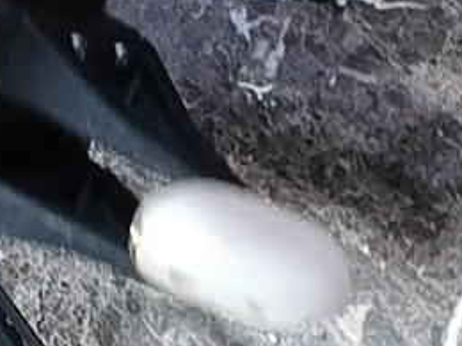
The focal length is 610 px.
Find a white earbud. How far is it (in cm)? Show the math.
Position in the image: (212, 245)
Opposite edges: (138, 214), (347, 298)
Apparent size = √((347 - 138)² + (298 - 214)²) = 225 px
Actual size ≈ 5.4 cm
Depth = focal length × actual size / apparent size = 610 × 5.4 / 225 = 14.6 cm
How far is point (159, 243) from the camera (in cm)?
14.4
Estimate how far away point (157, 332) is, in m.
0.280
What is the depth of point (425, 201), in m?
0.213
